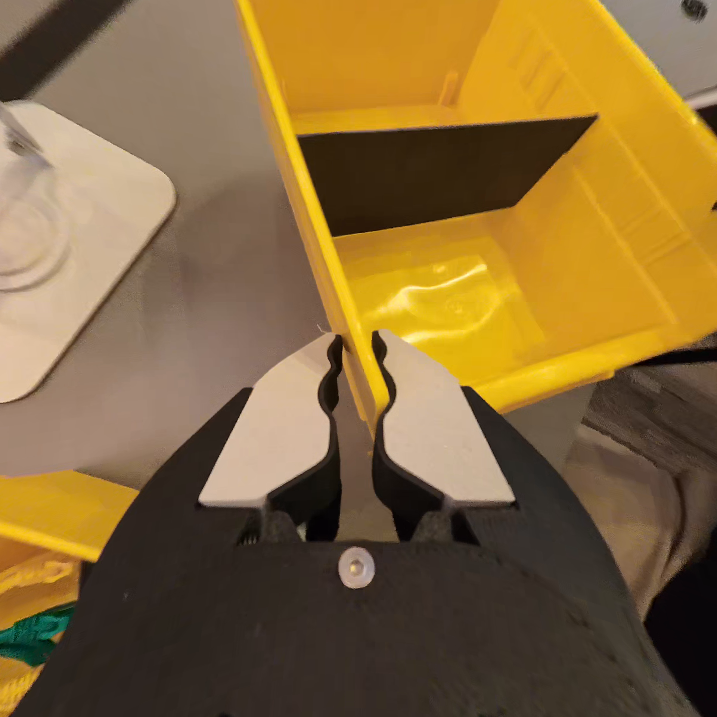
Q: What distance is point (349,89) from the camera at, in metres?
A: 0.238 meters
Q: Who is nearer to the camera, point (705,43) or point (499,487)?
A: point (499,487)
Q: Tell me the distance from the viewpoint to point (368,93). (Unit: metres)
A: 0.245 meters
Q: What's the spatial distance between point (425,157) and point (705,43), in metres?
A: 0.498 meters
